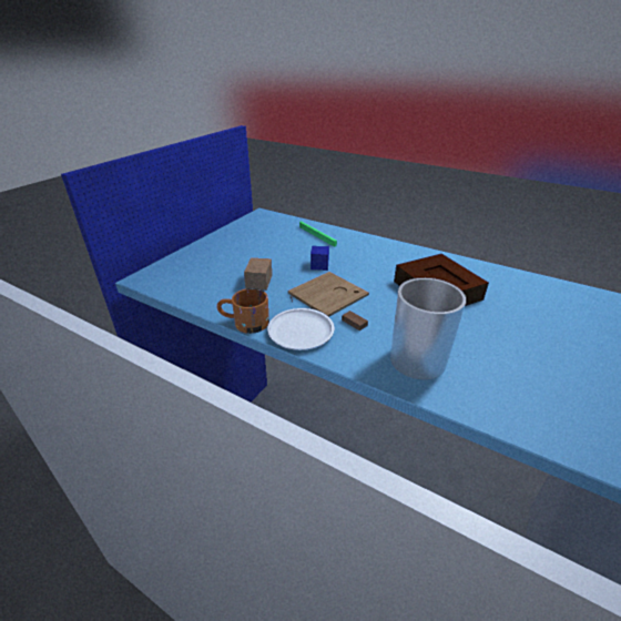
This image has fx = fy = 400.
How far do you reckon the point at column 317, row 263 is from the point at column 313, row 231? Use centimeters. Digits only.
21.4
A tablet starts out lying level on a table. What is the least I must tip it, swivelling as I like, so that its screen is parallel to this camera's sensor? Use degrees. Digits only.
55
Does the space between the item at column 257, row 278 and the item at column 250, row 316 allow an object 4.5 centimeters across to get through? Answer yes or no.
Yes
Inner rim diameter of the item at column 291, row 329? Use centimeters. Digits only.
12.6
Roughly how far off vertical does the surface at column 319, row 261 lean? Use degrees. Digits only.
0
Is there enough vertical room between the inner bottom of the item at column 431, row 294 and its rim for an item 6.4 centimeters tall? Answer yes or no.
Yes
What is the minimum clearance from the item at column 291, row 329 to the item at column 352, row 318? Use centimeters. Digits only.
2.7
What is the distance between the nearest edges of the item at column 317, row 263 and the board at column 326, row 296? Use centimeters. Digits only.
1.8
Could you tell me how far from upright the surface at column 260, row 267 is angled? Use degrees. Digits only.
88
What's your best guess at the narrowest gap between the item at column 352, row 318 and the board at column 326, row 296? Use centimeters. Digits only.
2.7
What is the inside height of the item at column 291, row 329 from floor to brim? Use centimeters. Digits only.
0.9
